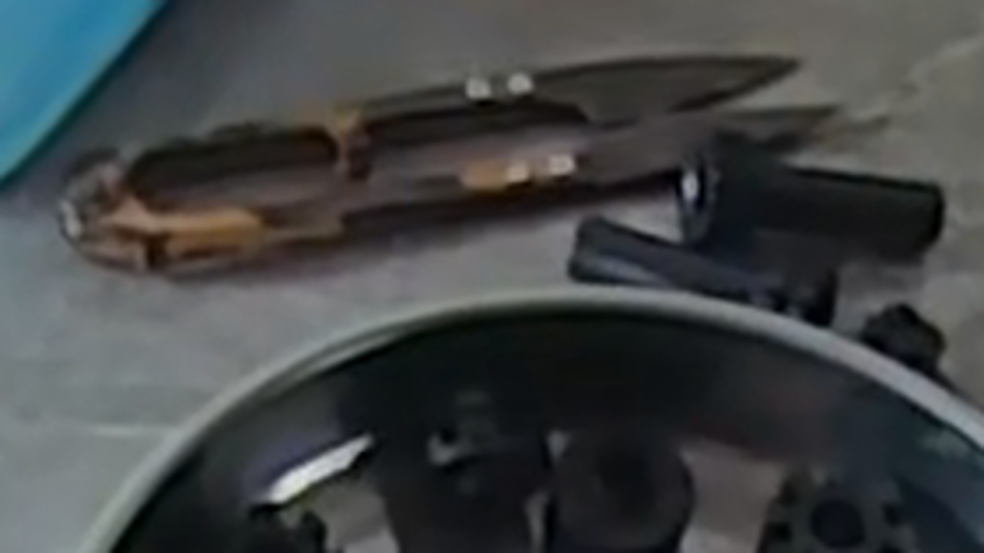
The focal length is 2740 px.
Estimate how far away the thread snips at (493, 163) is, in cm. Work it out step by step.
Edge pixels: (59, 218), (787, 74)
Real size ≈ 11.2 cm
Size in pixels = √((787 - 59)² + (218 - 74)²) = 742 px
Distance = focal length × real size / size in pixels = 2740 × 11.2 / 742 = 41.4 cm
